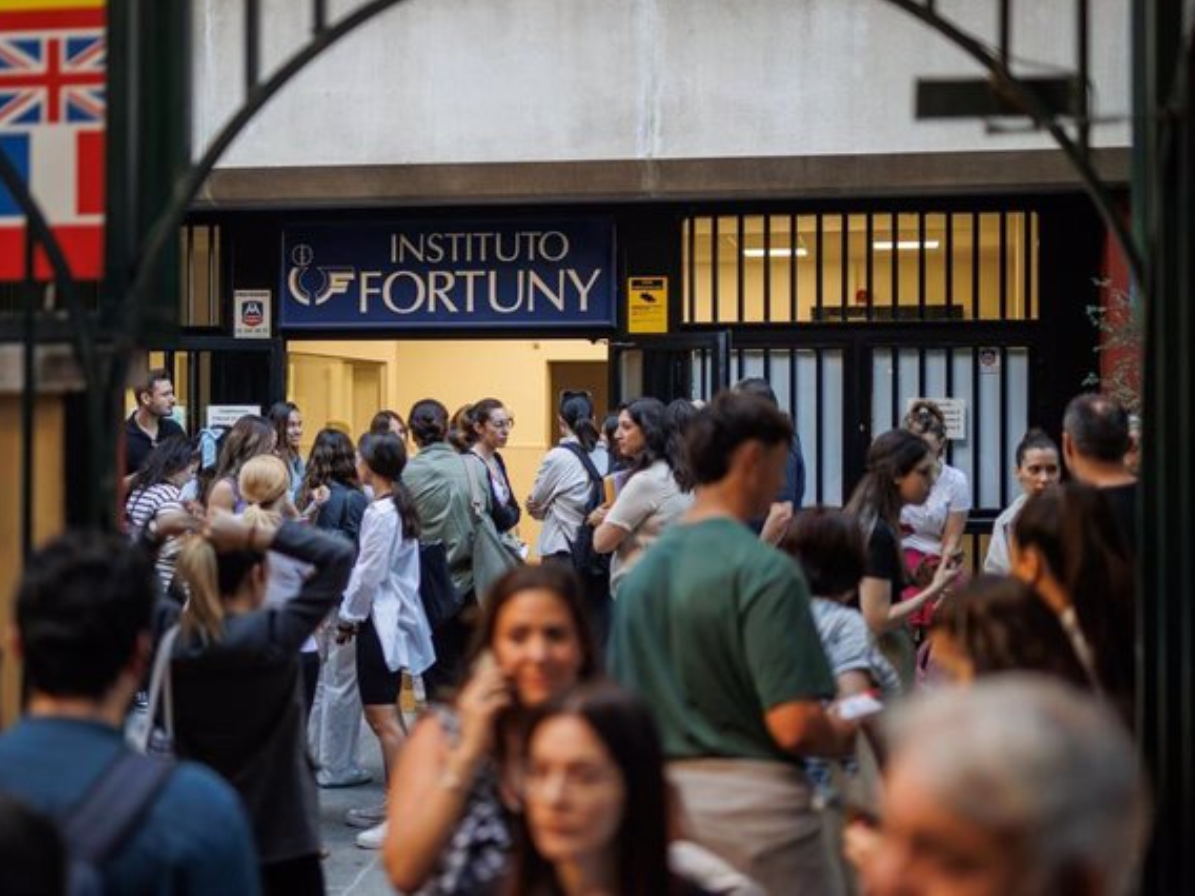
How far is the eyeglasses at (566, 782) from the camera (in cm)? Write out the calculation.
Edges: (523, 783), (621, 782)
Real size ≈ 14.9 cm
Size in pixels = √((621 − 523)² + (783 − 782)²) = 98 px
Focal length ≈ 2000 px
Distance from the camera = focal length × real size ÷ size in pixels = 2000 × 14.9 ÷ 98 = 304.1 cm
